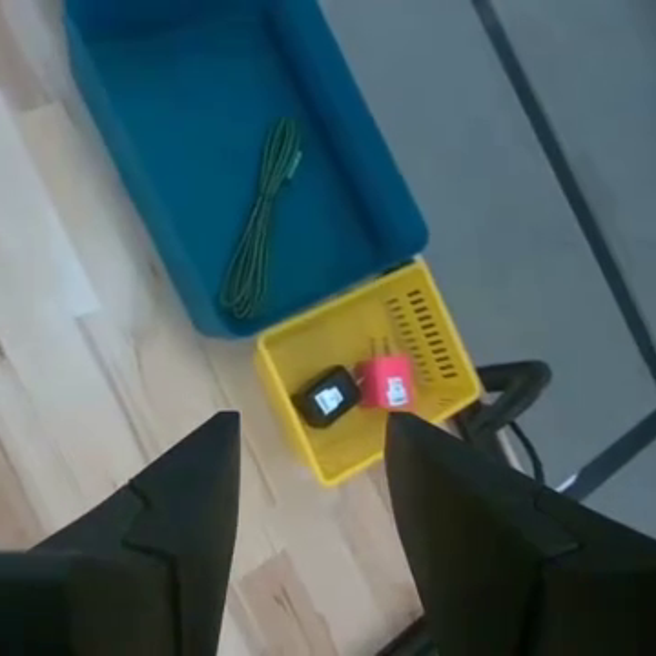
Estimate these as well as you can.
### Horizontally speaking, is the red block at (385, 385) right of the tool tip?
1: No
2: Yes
2: Yes

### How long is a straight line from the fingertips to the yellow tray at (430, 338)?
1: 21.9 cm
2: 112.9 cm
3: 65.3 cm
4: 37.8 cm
4: 37.8 cm

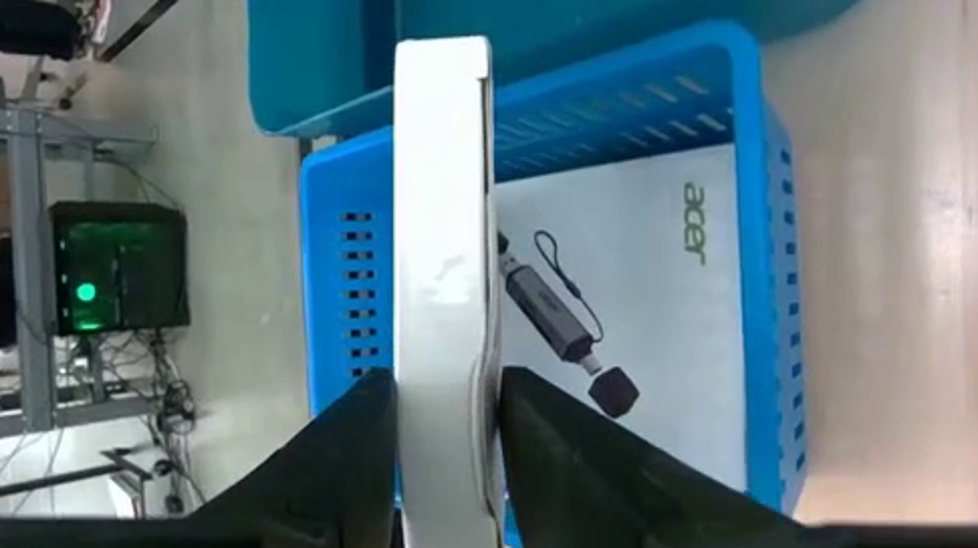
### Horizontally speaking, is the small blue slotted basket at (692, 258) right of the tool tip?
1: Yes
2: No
1: Yes

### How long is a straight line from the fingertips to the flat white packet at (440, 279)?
2.4 cm

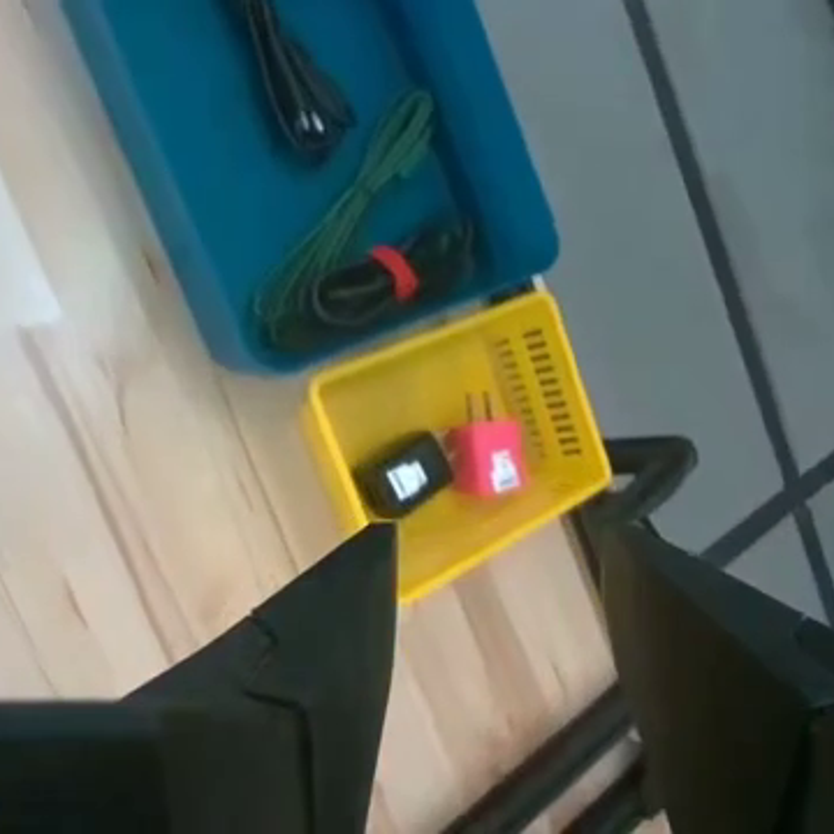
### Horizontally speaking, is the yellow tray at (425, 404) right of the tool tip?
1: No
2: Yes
1: No

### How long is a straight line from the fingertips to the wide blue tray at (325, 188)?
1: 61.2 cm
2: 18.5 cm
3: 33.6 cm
3: 33.6 cm

